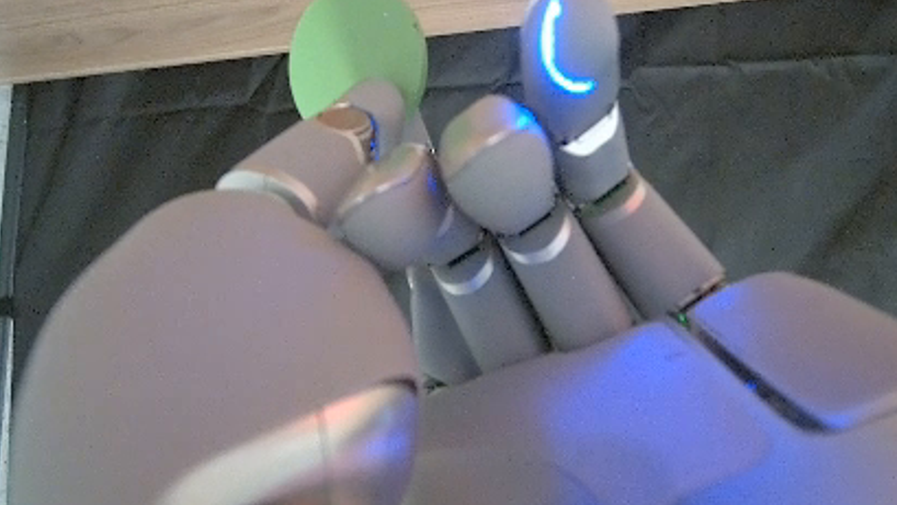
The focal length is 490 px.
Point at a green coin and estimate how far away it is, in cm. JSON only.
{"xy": [356, 49], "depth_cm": 12.8}
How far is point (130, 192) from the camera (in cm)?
61.6
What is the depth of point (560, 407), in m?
0.070
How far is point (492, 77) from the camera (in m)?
0.541
